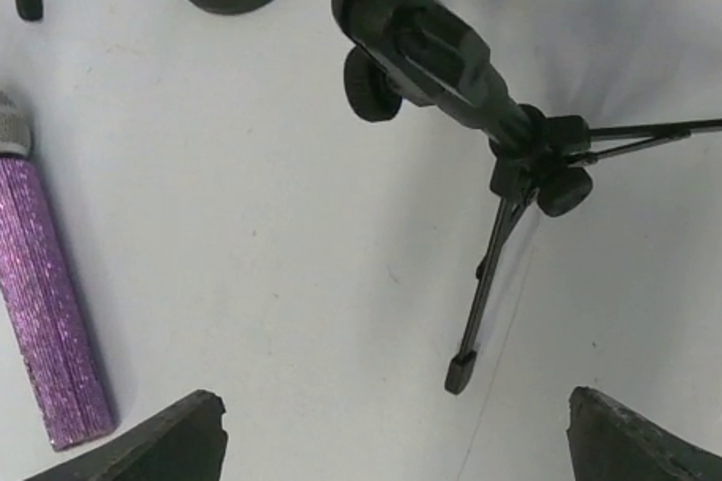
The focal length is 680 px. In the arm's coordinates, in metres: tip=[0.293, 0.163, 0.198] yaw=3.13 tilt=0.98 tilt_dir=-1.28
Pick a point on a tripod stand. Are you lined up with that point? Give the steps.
Tripod stand: at (521, 155)
Going straight down, the gripper lands at: (559, 370)
Gap right in the picture ≈ 0.001 m
Gap up in the picture ≈ 0.081 m
Picture right, in the arm's axes = (cos(yaw), sin(yaw)) = (cos(3.13), sin(3.13)) = (-1.000, 0.012)
Picture up, in the arm's axes = (-sin(yaw), cos(yaw)) = (-0.012, -1.000)
Move = gap right · picture right + gap up · picture up = 0.001 · (-1.000, 0.012) + 0.081 · (-0.012, -1.000) = (-0.002, -0.081) m
Target = tip + move = (0.293, 0.163) + (-0.002, -0.081) = (0.291, 0.082) m
Distance to move = √((-0.002)² + (-0.081)²) = 0.081 m
Lined up (within 0.02 m)? 0.081 ≥ 0.02, so no
